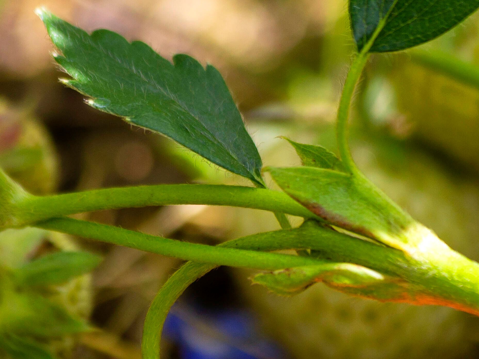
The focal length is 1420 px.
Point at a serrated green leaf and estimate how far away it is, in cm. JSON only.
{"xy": [156, 92], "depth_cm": 13.4}
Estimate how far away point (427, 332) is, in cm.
18.6
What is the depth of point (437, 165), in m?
0.190
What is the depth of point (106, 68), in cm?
13.4
